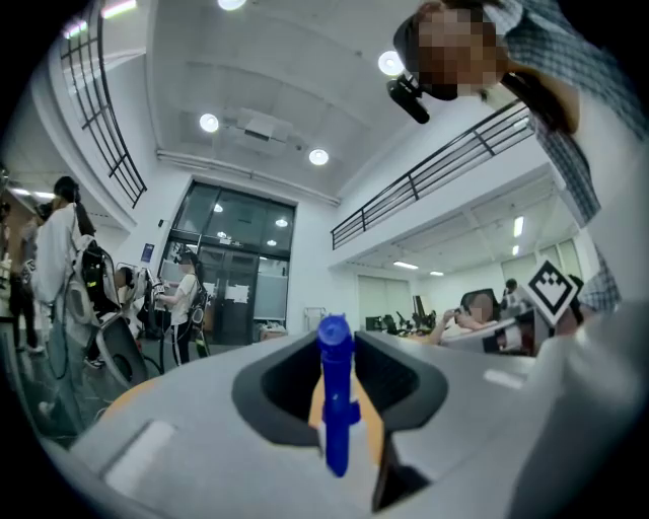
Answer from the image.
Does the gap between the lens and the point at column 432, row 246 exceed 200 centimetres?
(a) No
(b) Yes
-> b
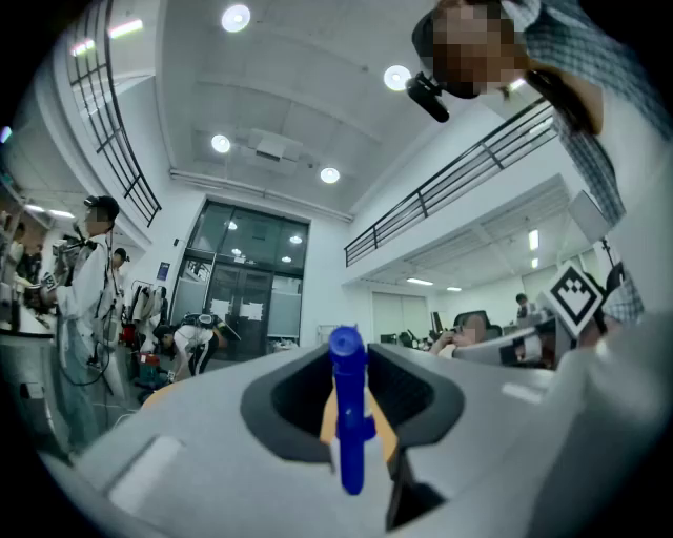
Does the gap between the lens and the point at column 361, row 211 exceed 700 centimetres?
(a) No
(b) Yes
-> a
